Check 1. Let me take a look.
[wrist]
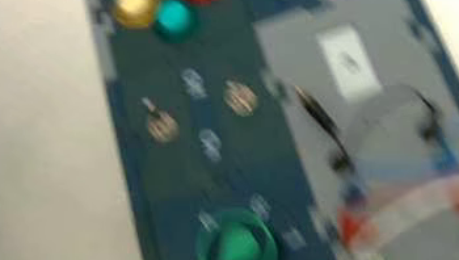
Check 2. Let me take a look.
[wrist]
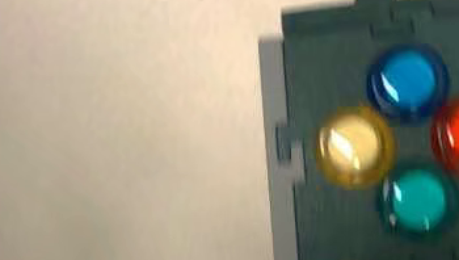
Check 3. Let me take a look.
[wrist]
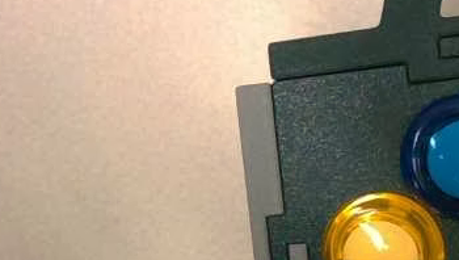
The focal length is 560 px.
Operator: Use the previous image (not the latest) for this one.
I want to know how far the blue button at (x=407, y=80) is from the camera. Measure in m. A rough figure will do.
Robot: 0.22 m
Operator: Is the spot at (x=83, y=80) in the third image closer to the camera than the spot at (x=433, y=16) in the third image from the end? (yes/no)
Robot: yes
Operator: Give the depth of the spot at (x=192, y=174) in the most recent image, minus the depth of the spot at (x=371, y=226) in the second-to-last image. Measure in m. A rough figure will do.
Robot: 0.03 m
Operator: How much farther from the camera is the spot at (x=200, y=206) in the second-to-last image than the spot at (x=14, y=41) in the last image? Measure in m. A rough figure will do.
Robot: 0.05 m
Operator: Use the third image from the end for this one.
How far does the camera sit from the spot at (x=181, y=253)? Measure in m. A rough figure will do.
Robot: 0.33 m
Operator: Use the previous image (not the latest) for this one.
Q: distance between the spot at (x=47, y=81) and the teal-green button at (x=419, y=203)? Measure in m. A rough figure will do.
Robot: 0.25 m
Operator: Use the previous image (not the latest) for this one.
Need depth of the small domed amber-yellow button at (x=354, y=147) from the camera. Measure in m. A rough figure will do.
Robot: 0.22 m
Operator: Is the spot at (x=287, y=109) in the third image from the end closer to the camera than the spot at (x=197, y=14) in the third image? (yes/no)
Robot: no
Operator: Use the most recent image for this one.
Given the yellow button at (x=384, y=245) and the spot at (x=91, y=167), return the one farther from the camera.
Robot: the spot at (x=91, y=167)
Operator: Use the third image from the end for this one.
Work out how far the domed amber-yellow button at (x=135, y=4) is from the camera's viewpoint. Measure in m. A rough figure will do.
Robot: 0.41 m
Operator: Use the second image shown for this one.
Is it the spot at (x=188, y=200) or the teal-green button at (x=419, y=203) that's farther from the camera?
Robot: the spot at (x=188, y=200)
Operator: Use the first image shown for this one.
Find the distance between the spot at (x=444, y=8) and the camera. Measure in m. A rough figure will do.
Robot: 0.45 m
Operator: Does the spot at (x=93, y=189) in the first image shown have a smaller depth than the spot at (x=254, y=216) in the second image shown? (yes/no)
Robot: no
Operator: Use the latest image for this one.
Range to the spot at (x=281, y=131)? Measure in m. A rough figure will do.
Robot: 0.16 m
